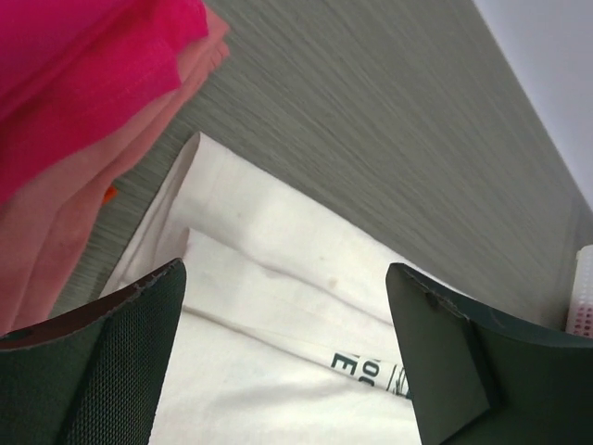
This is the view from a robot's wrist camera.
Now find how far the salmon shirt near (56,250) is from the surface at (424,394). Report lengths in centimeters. About 16.0 cm.
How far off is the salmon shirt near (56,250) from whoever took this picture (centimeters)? About 16.1 cm.
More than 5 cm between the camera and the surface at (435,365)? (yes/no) Yes.
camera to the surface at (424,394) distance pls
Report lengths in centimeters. About 11.0 cm.
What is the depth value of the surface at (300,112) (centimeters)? About 27.9 cm.
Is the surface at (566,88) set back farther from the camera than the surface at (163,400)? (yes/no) Yes.
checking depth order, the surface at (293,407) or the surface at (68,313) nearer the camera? The surface at (68,313).
